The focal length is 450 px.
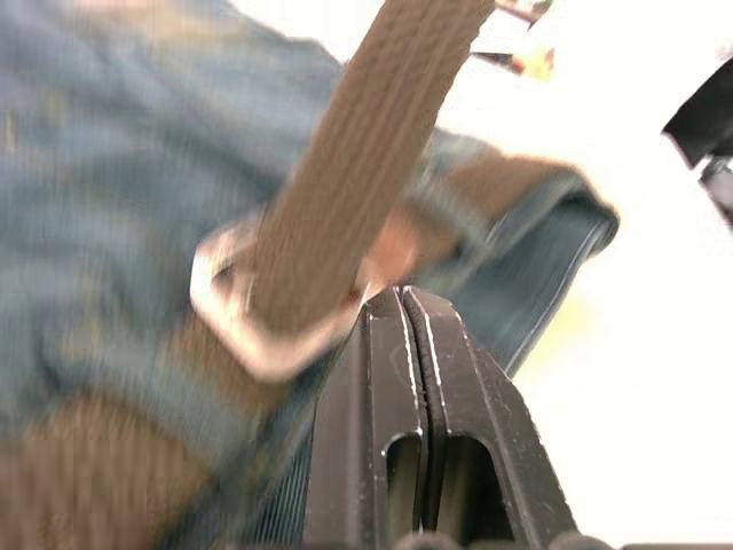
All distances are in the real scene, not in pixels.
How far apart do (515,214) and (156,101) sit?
179mm

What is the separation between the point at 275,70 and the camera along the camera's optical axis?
1.003 ft

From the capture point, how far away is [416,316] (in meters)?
0.08

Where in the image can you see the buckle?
(246, 327)

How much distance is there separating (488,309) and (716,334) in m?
0.15

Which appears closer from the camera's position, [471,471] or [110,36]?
[471,471]

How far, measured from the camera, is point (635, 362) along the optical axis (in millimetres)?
188

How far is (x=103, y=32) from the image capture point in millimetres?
269

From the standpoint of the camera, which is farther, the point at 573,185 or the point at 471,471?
the point at 573,185

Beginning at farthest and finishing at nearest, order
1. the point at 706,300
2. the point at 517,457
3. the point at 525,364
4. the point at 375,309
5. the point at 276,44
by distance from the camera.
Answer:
the point at 276,44, the point at 706,300, the point at 525,364, the point at 375,309, the point at 517,457

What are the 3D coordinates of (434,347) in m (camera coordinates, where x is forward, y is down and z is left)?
(0.069, 0.010, -0.011)

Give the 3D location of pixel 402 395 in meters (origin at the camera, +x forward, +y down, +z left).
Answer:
(0.062, 0.016, -0.005)

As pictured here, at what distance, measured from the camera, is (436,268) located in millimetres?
161

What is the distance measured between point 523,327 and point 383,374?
0.367ft

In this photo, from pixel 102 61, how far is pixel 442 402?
27.0 centimetres

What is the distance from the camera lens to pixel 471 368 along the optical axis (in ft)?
0.22

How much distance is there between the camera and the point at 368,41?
0.08 meters

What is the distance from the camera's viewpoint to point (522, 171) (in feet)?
0.66
